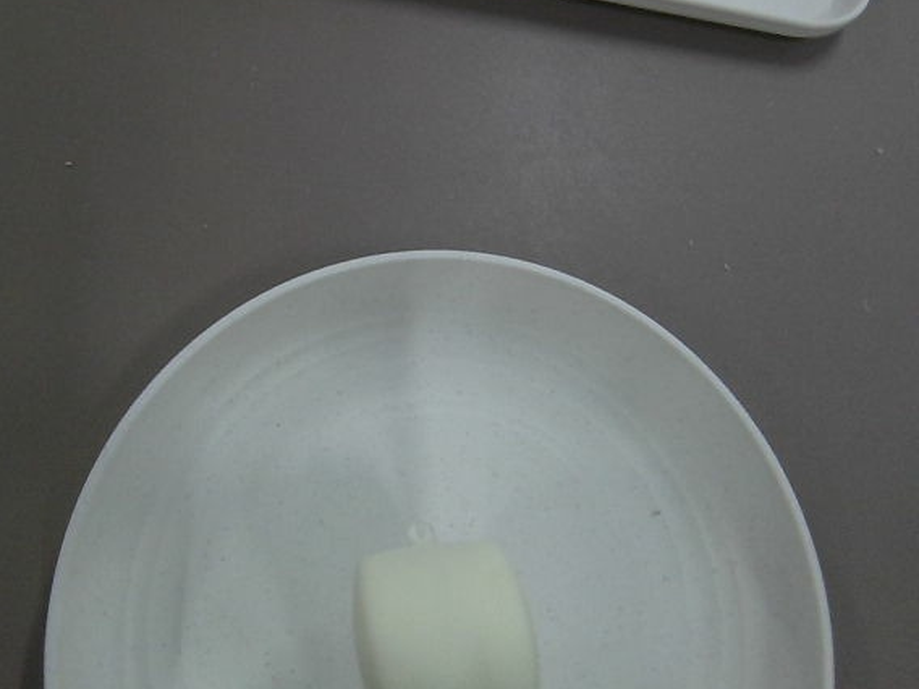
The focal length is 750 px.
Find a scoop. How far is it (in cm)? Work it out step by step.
Pixel: (442, 617)
Edge pixels: (358, 645), (532, 632)
Apparent size = √((532 - 358)² + (645 - 632)²) = 174 px
Real size ≈ 3.0 cm
Distance = focal length × real size / apparent size = 750 × 3.0 / 174 = 12.9 cm
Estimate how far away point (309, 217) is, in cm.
24.9
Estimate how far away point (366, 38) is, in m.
0.274
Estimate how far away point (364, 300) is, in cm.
21.7
